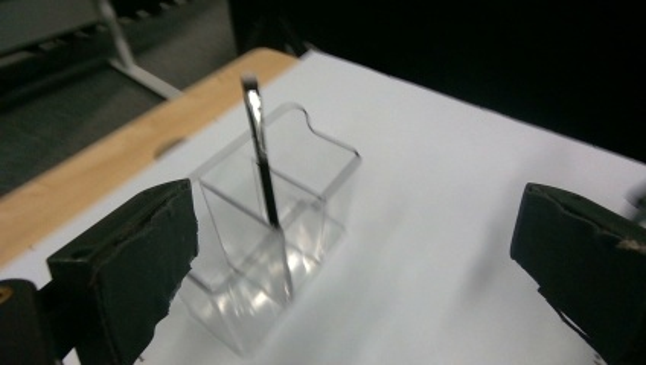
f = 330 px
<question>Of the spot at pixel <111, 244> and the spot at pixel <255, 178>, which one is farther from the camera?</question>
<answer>the spot at pixel <255, 178></answer>
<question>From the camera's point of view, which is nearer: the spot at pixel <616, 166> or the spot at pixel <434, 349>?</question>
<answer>the spot at pixel <434, 349></answer>
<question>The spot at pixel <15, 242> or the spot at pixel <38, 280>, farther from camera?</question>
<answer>the spot at pixel <15, 242></answer>
